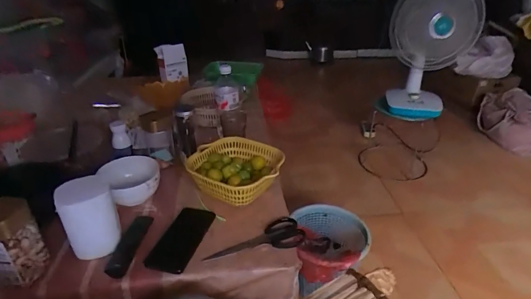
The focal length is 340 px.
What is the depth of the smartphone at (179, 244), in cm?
66.1
